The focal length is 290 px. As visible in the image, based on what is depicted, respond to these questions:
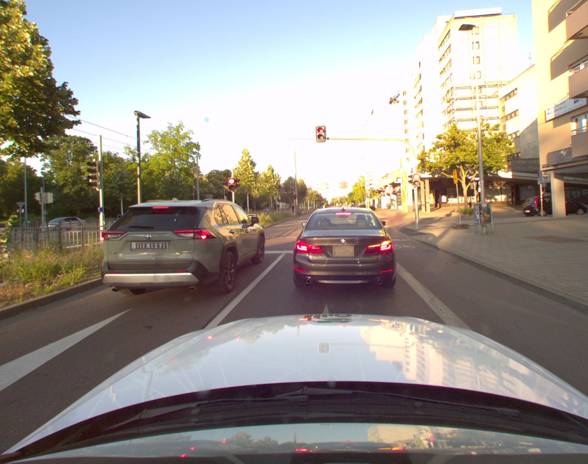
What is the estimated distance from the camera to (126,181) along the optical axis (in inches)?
1123

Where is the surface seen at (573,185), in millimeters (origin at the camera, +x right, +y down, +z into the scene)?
(36420, -5882, 34401)

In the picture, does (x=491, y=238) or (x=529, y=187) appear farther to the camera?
(x=529, y=187)

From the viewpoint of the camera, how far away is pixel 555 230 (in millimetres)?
10470

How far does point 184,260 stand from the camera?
464 centimetres

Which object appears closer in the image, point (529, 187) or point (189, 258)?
point (189, 258)

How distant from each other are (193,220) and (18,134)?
4812 millimetres

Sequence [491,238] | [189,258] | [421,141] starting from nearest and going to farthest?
[189,258]
[491,238]
[421,141]

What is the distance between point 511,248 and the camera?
7664 millimetres

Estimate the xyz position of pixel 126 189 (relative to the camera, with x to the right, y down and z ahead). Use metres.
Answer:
(-15.45, -4.04, 29.02)

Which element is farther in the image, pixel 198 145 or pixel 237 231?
pixel 198 145

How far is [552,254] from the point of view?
21.6ft

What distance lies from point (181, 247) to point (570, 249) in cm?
892

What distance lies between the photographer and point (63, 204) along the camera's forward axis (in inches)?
2491

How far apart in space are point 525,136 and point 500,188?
29.7 ft

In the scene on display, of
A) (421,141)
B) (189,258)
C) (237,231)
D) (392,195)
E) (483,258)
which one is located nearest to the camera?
(189,258)

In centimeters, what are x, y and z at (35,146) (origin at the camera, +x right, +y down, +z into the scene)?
(-589, -198, 726)

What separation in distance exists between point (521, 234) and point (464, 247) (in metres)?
3.56

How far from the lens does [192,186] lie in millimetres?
78147

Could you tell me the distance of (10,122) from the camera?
6380 millimetres

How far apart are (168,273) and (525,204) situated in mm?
25092

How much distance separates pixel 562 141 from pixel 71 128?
21519mm

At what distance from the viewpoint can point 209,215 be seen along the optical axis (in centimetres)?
506
